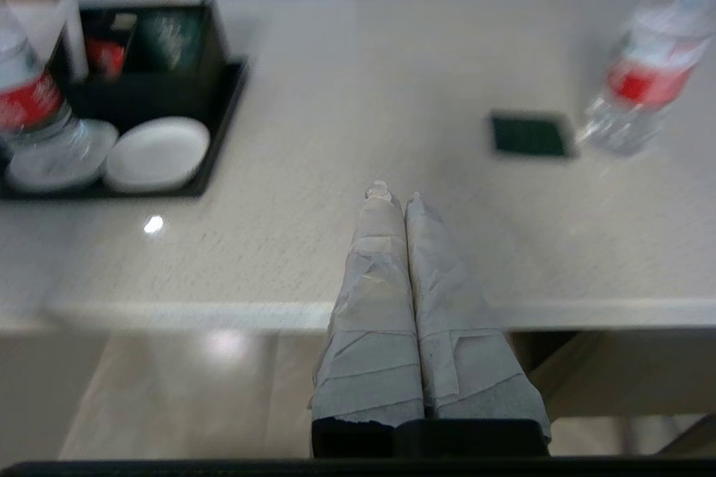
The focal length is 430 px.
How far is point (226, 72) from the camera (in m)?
0.527
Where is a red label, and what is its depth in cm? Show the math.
Location: (8, 110)
Opposite edges: (11, 90), (23, 127)
Size in pixels = √((23 − 11)² + (127 − 90)²) = 39 px
Actual size ≈ 3.2 cm
Depth = focal length × actual size ÷ size in pixels = 430 × 3.2 ÷ 39 = 35.3 cm
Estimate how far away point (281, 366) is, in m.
1.092
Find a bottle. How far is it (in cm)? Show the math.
Location: (665, 40)
Opposite edges: (614, 50), (682, 88)
Size in pixels = √((682 − 614)² + (88 − 50)²) = 78 px
Actual size ≈ 6.8 cm
Depth = focal length × actual size ÷ size in pixels = 430 × 6.8 ÷ 78 = 37.5 cm
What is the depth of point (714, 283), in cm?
34.2
